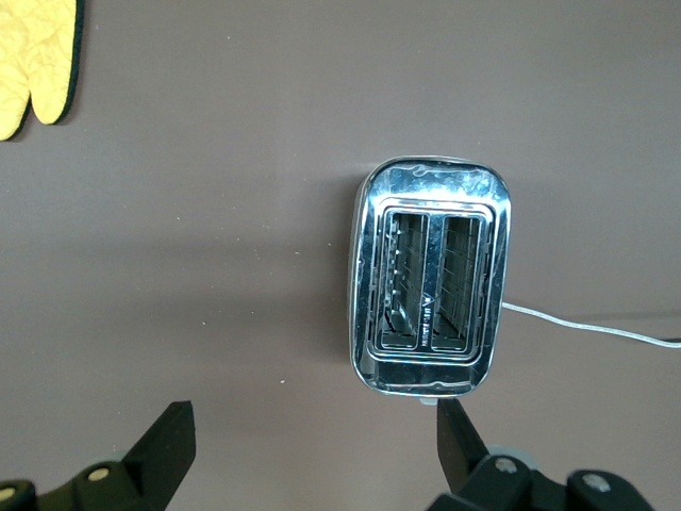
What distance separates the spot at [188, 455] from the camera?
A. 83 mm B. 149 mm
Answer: B
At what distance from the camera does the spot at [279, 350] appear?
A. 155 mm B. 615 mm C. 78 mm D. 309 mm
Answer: B
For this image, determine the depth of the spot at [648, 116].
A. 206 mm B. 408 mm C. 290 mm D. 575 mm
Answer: D
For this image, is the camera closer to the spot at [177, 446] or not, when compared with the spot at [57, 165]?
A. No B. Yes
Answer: B
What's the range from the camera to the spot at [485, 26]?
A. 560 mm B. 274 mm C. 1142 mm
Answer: A
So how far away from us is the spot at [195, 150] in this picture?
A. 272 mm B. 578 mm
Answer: B
